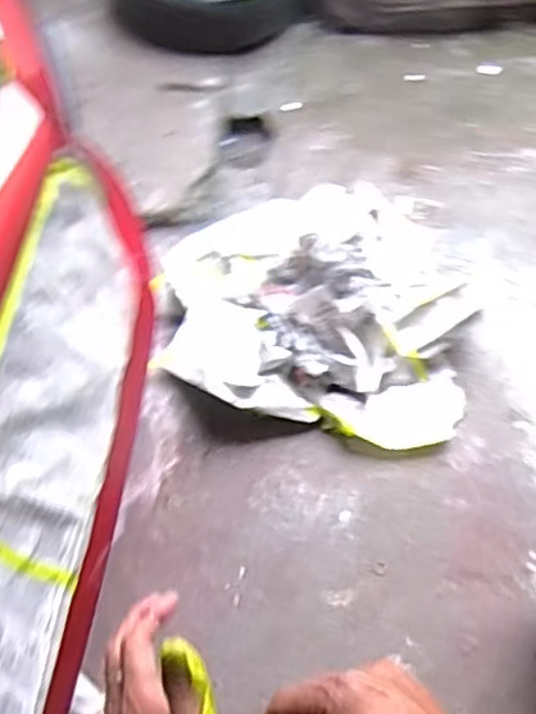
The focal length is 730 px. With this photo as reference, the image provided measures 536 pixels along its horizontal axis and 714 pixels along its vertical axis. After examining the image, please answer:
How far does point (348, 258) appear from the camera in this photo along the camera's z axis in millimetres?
1526

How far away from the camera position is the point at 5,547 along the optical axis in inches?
33.01

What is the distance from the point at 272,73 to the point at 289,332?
0.950 meters

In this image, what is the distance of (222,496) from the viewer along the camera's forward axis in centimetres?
144.1

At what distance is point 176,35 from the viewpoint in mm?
2055

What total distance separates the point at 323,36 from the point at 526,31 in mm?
596

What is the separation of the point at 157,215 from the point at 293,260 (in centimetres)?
35.8

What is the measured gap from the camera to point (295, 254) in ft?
5.410

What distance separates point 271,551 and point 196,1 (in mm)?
1502

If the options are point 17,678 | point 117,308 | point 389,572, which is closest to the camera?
point 17,678

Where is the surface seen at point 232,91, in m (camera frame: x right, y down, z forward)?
(-0.097, -0.742, 2.029)

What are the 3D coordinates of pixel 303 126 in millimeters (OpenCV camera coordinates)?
(96, -624, 1950)

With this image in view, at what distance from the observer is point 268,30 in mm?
2096

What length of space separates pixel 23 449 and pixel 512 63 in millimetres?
1811

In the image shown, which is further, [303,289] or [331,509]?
[303,289]

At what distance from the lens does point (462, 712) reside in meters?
1.224

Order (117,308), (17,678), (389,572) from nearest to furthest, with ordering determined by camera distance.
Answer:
(17,678) < (117,308) < (389,572)

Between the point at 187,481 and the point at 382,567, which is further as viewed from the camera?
the point at 187,481

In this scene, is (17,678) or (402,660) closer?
(17,678)

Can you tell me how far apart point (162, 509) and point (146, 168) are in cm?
86.9

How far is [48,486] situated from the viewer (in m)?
0.916

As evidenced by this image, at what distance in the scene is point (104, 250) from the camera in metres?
1.093

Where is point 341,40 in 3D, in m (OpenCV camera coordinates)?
(0.218, -0.937, 2.114)
